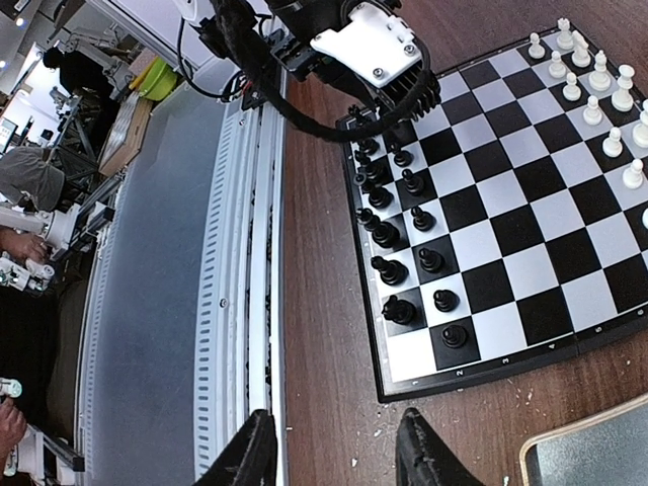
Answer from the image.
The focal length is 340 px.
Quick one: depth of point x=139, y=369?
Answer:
42.1 centimeters
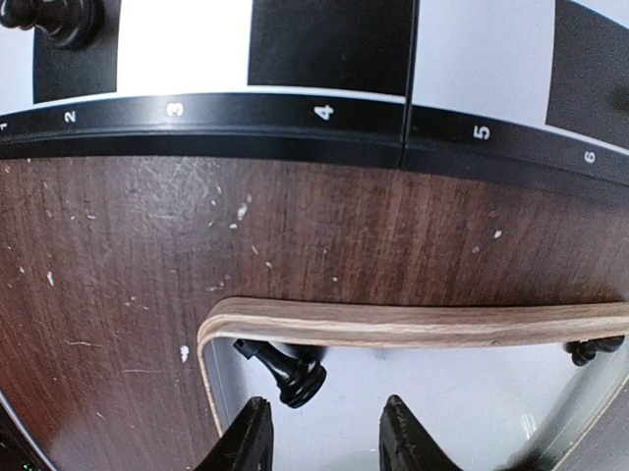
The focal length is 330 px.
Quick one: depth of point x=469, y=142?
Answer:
6.3 centimeters
